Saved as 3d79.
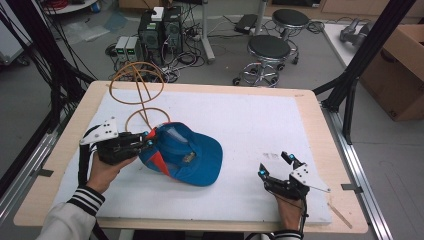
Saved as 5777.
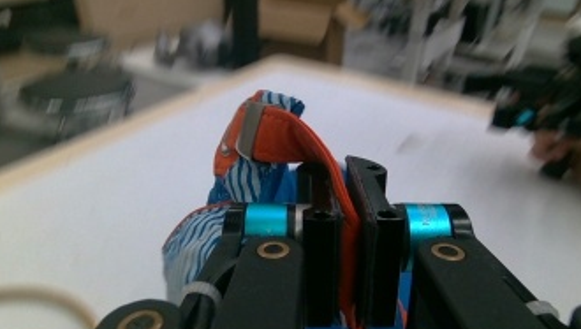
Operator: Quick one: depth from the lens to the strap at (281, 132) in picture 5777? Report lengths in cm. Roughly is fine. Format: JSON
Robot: {"value_cm": 13}
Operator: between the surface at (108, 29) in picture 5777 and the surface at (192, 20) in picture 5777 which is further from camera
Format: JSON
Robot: {"value": "surface at (192, 20) in picture 5777"}
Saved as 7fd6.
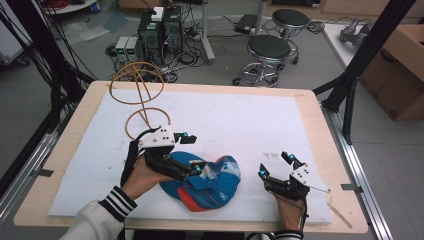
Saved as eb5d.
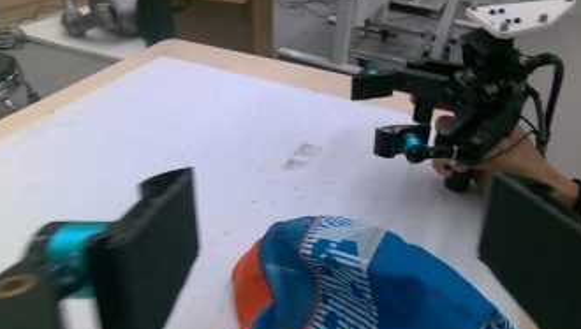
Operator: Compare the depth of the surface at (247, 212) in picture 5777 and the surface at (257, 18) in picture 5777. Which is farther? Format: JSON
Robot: {"value": "surface at (257, 18) in picture 5777"}
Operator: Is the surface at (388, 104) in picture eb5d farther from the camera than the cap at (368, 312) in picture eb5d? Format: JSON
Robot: {"value": true}
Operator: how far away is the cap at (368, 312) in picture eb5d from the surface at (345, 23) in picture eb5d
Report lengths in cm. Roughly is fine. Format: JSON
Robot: {"value_cm": 195}
